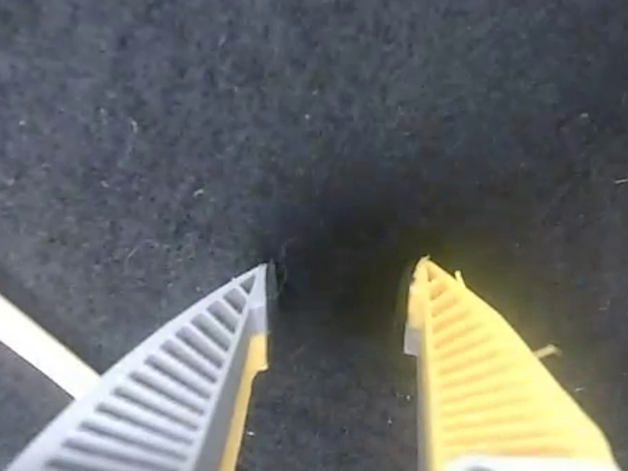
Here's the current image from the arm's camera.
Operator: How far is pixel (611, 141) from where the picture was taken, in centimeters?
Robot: 10.5 cm.
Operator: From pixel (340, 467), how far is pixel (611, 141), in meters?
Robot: 0.085 m.
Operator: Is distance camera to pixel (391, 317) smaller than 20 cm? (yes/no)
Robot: Yes.
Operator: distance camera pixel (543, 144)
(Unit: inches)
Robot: 4.1 in.
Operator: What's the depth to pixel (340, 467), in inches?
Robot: 5.4 in.
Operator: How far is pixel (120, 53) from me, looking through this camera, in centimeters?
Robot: 9.6 cm.
